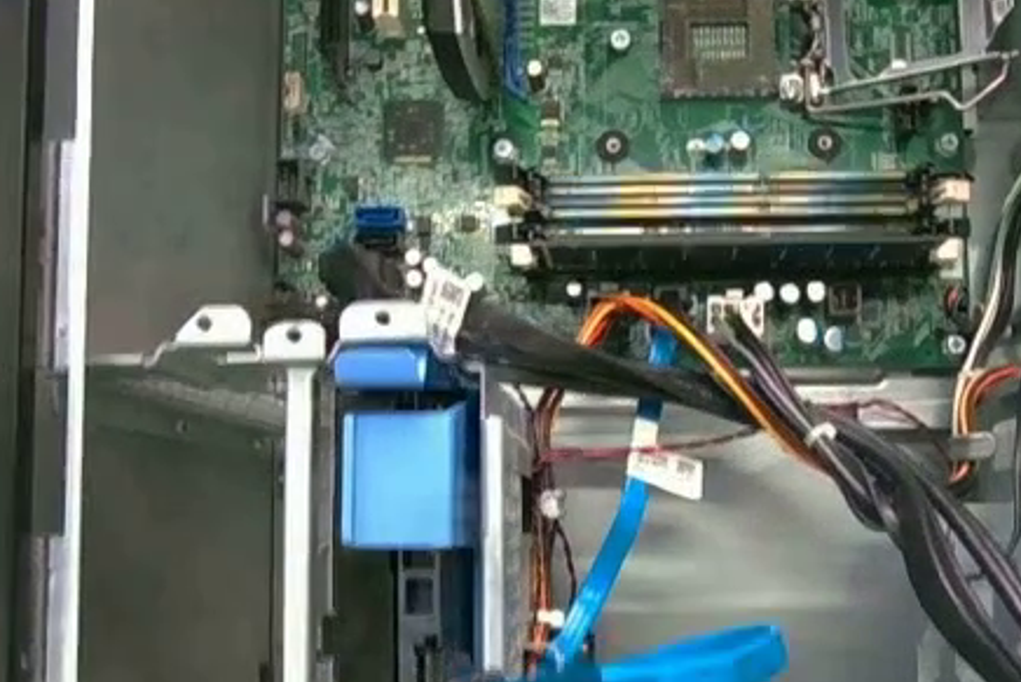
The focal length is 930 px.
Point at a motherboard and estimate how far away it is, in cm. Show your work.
Location: (551, 92)
Edge pixels: (284, 119), (965, 134)
Apparent size = √((965 − 284)² + (134 − 119)²) = 681 px
Physical size ≈ 24.2 cm
Distance = focal length × physical size / apparent size = 930 × 24.2 / 681 = 33.0 cm
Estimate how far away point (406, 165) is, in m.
0.33
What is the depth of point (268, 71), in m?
0.32
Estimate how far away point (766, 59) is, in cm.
32.9
